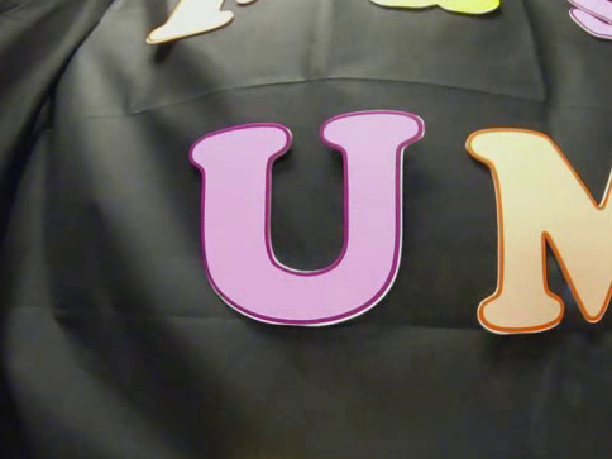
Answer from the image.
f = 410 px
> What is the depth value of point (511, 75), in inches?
approx. 21.2 in
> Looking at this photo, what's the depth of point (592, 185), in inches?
approx. 17.4 in
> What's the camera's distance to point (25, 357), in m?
approx. 0.561 m
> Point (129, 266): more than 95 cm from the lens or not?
nope
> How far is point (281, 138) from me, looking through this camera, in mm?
approx. 553 mm
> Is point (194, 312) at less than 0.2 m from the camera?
nope
